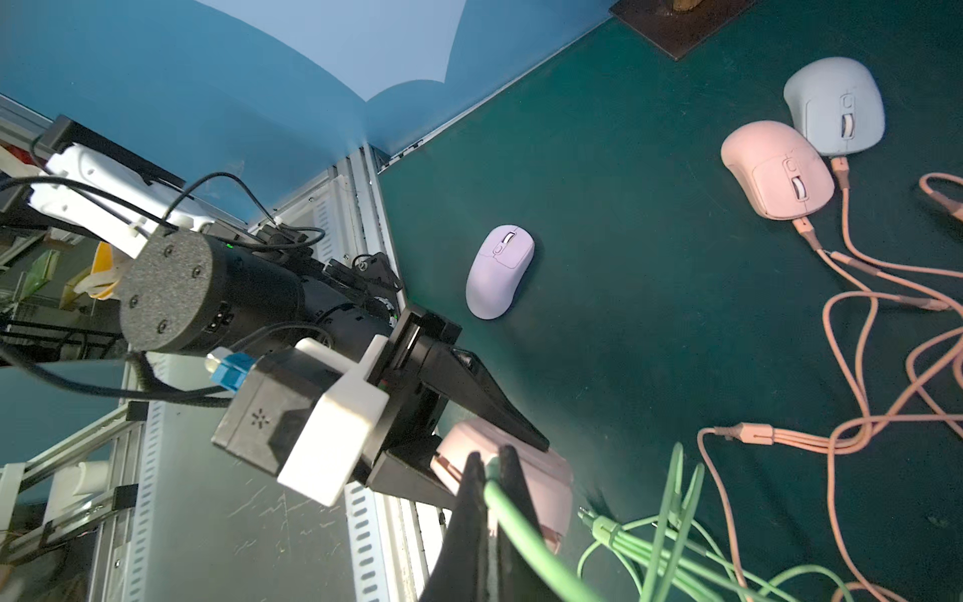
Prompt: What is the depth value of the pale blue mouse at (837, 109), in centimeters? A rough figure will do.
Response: That's 32 cm.

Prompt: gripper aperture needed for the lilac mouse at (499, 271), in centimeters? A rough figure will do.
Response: roughly 6 cm

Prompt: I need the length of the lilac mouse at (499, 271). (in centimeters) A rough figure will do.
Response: That's around 11 cm.

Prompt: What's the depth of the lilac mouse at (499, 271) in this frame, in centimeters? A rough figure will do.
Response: I'd say 39 cm.

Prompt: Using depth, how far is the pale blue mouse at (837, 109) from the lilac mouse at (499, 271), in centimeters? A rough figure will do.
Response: About 35 cm, straight-line.

